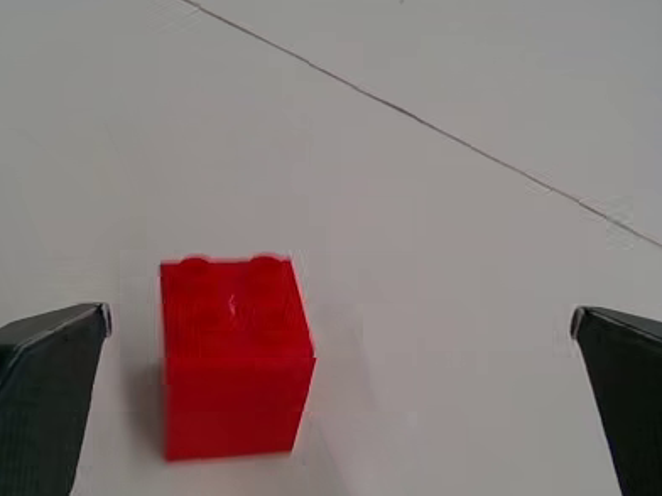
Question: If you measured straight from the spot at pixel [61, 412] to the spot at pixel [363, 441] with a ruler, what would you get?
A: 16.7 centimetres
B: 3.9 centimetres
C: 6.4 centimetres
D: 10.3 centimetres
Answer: D

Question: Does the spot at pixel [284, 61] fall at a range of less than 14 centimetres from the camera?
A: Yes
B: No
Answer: B

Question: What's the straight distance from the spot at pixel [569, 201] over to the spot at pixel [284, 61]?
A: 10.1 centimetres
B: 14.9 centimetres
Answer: B

